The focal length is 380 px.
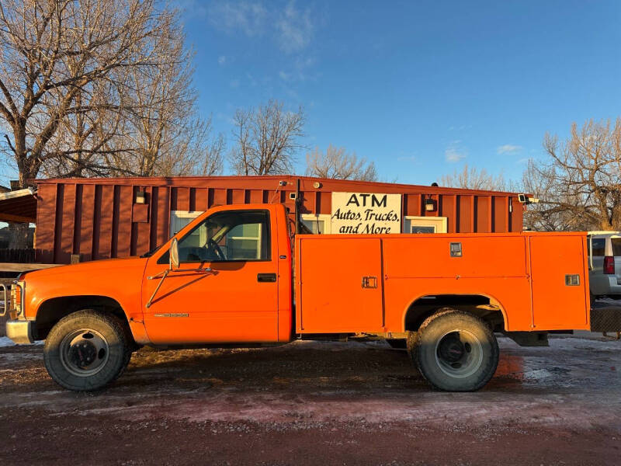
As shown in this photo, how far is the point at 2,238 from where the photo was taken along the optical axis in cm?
3734

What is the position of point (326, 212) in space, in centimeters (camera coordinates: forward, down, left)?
(924, -50, -38)

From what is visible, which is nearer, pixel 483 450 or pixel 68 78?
pixel 483 450

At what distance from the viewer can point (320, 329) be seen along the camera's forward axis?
13.2 ft

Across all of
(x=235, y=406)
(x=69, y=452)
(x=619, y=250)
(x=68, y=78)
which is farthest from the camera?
(x=68, y=78)

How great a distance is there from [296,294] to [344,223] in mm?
5358

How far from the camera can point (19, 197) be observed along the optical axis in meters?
8.78

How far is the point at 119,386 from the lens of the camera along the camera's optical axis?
4336 millimetres

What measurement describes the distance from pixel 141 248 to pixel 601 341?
9639 mm

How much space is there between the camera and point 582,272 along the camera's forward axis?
4035 mm

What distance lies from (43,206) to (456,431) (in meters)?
9.38

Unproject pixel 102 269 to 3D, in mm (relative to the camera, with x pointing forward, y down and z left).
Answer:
(4148, 399, 2250)

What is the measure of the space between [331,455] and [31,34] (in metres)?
14.1

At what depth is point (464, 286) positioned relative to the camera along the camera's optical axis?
13.2 feet

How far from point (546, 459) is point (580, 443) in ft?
1.59

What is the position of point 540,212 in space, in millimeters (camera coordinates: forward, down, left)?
(24078, -1293, -14472)

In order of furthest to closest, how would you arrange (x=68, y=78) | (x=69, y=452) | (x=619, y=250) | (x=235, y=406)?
(x=68, y=78)
(x=619, y=250)
(x=235, y=406)
(x=69, y=452)

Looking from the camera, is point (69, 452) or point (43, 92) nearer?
point (69, 452)

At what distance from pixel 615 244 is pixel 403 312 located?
30.1 feet

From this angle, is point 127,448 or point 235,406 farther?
point 235,406

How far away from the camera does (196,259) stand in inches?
163

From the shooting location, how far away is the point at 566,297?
404cm

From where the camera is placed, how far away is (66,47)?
1171 centimetres
